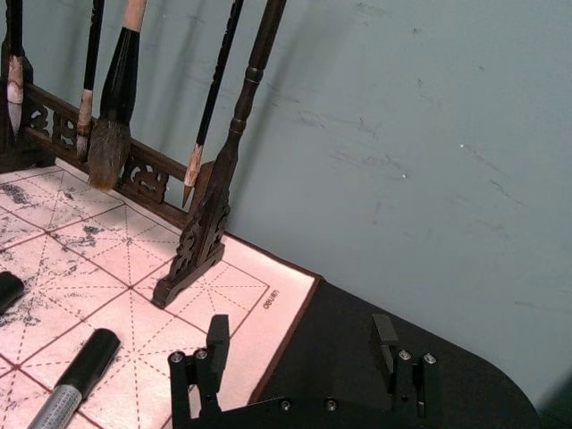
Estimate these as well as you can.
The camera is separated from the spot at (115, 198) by 42.1 cm.
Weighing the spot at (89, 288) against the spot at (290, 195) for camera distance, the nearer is the spot at (89, 288).
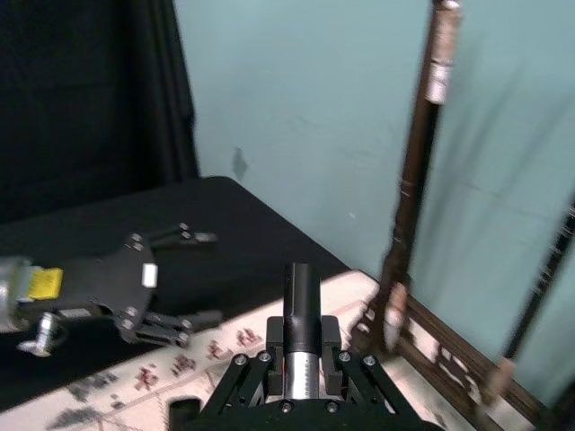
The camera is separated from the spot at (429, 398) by 32.8 cm.
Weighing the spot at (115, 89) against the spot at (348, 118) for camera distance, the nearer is the spot at (348, 118).
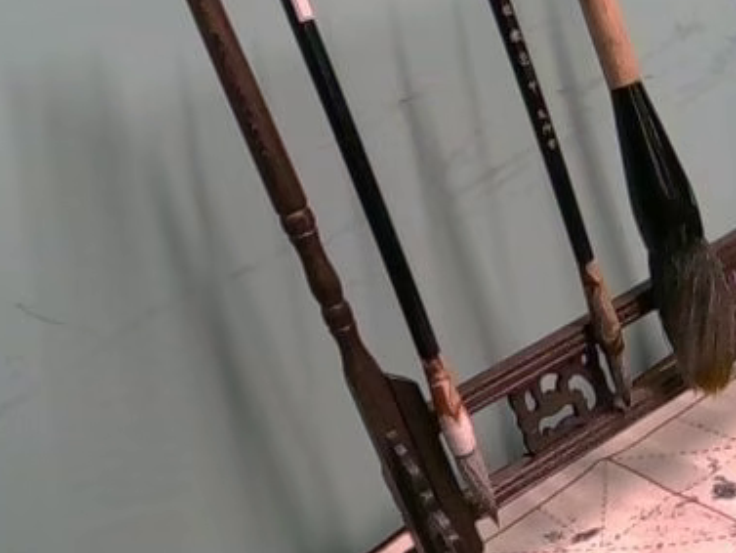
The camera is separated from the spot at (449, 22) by 57.4 cm.
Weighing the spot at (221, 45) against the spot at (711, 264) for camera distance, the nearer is the spot at (221, 45).
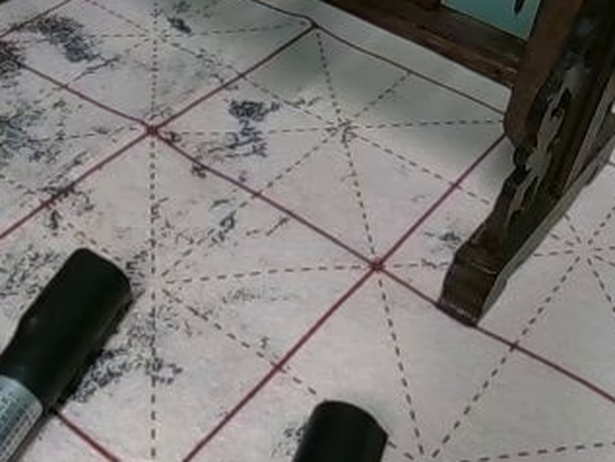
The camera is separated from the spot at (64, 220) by 25.3 cm.
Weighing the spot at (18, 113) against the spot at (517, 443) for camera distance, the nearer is the spot at (517, 443).
